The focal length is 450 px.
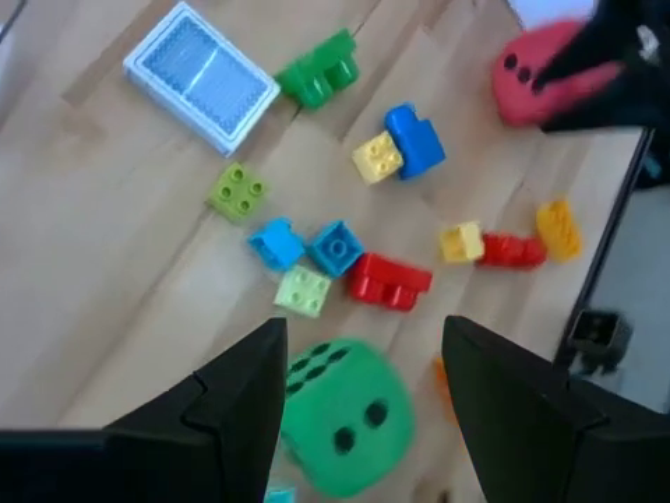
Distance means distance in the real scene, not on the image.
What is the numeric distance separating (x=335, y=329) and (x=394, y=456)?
11.0cm

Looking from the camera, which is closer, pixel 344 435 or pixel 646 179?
pixel 344 435

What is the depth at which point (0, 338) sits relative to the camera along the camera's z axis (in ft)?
0.887

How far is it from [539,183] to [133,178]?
40.1cm

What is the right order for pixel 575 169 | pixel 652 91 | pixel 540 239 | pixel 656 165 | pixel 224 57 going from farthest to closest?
pixel 656 165 → pixel 575 169 → pixel 540 239 → pixel 224 57 → pixel 652 91

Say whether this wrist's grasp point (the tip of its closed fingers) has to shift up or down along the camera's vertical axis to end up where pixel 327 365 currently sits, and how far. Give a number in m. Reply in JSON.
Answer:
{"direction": "down", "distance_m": 0.056}

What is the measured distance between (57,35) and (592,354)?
0.527 meters

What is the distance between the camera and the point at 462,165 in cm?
44.2

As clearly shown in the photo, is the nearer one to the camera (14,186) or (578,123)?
(14,186)

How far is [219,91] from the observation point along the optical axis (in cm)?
32.3

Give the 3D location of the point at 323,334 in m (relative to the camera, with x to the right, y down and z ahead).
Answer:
(-0.010, 0.067, 0.364)

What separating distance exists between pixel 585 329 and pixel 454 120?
0.828ft

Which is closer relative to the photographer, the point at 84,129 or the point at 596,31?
the point at 84,129

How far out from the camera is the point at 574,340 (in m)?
0.468

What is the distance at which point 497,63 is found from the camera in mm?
458

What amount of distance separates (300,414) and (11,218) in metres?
0.218

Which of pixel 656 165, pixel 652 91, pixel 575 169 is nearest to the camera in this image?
pixel 652 91

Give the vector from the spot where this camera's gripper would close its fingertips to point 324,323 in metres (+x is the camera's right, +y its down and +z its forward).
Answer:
(-0.017, 0.038, 0.256)

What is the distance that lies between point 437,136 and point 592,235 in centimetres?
25.7

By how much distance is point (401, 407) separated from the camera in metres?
0.299

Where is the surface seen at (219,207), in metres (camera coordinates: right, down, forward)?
(-0.083, -0.032, 0.325)

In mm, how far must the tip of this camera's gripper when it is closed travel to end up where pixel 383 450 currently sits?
212

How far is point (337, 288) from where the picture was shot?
37.2 centimetres

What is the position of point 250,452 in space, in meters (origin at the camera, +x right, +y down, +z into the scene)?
(-0.014, 0.032, 0.072)

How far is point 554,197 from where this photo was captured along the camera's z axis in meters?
0.496

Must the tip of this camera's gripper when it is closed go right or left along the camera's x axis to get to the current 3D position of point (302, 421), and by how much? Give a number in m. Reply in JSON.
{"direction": "left", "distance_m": 0.029}

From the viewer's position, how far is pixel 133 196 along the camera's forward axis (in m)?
0.310
